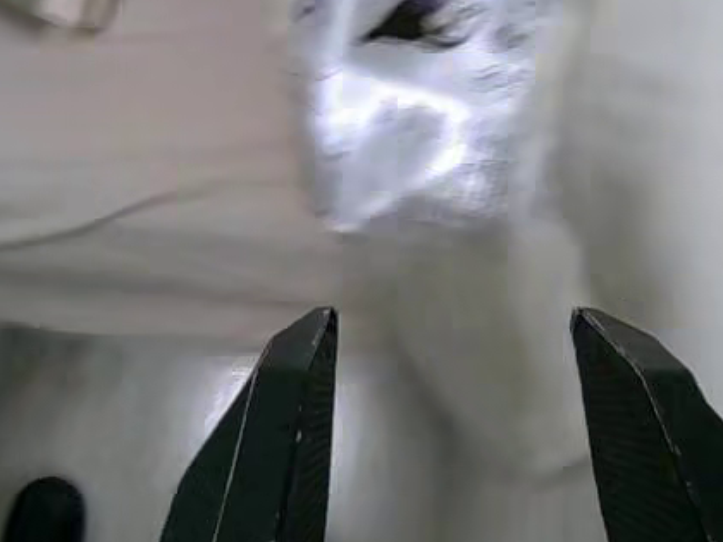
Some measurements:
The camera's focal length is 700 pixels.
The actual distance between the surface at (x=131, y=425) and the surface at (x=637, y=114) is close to 24.2 inches.
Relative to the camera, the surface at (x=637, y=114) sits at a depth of 7.7 inches.
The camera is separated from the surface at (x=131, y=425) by 27.4 inches.
